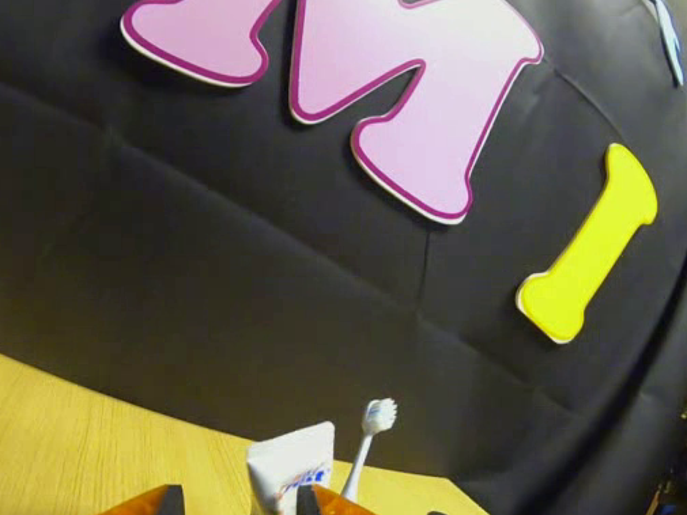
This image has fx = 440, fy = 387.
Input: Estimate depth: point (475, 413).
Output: Estimated at 562 mm.
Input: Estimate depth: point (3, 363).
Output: Estimated at 310 mm.
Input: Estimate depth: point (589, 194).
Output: Estimated at 502 mm.
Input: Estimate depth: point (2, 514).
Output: Estimated at 146 mm.
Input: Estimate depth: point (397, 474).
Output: Estimated at 565 mm.
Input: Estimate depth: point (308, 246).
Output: Estimated at 377 mm.
